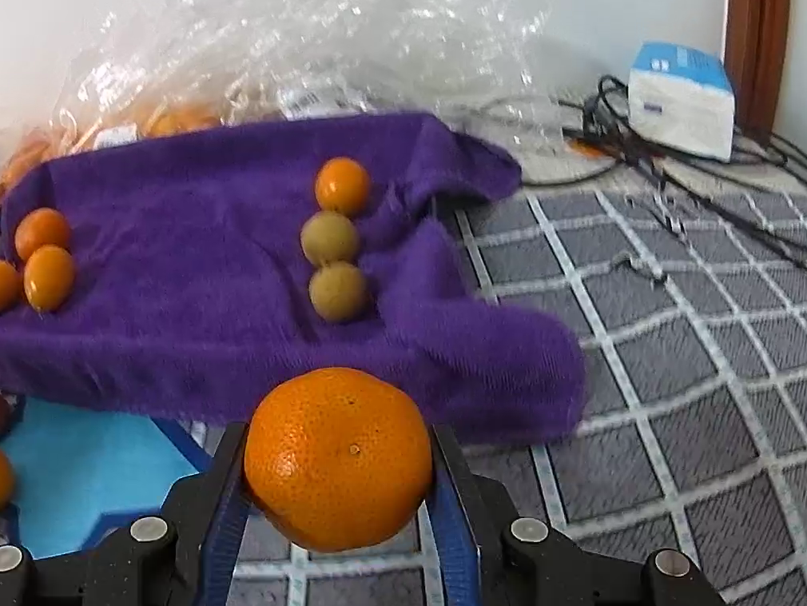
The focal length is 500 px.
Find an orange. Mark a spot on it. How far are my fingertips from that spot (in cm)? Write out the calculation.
Where the fingertips would meet: at (342, 447), depth ≈ 12.9 cm
Orange: at (335, 446), depth ≈ 9.3 cm
Forward = object depth - fingertip depth = 9.3 - 12.9 = -3.6 cm
Right of the fingertips ≈ -0.2 cm
Down from the fingertips ≈ -1.1 cm
Total distance = sqrt(forward^2 + right^2 + down^2) = sqrt((-3.6)^2 + (-0.2)^2 + (-1.1)^2) = 3.8 cm
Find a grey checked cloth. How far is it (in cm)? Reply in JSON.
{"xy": [730, 432], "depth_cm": 13.3}
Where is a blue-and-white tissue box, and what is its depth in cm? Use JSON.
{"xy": [677, 89], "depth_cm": 27.0}
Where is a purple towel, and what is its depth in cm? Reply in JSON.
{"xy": [184, 316], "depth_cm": 23.2}
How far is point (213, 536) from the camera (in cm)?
7.6
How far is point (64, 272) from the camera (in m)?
0.25
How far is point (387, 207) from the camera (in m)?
0.23
